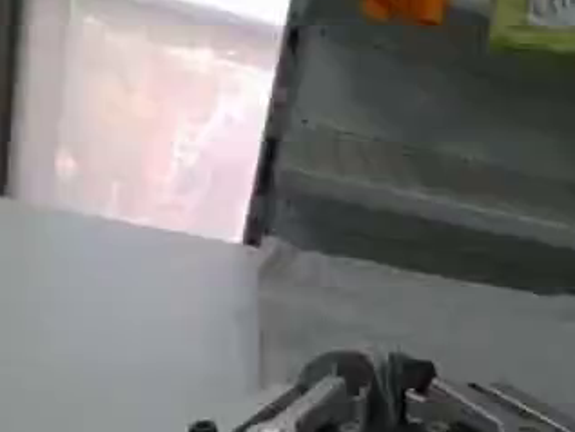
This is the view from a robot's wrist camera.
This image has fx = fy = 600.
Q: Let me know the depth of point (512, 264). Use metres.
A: That's 1.46 m.
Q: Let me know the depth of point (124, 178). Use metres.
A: That's 1.67 m.
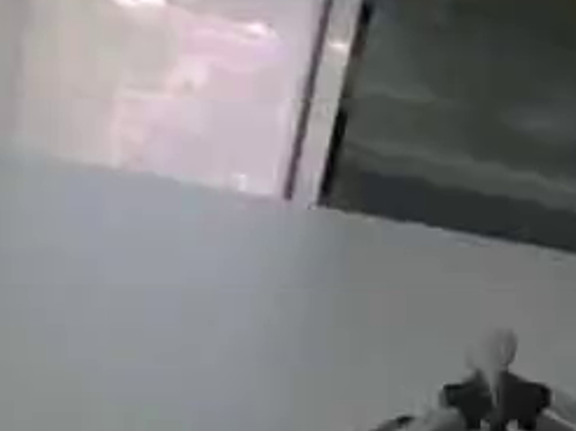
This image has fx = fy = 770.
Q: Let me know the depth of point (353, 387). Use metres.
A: That's 0.35 m.
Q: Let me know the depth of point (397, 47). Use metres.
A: That's 1.45 m.
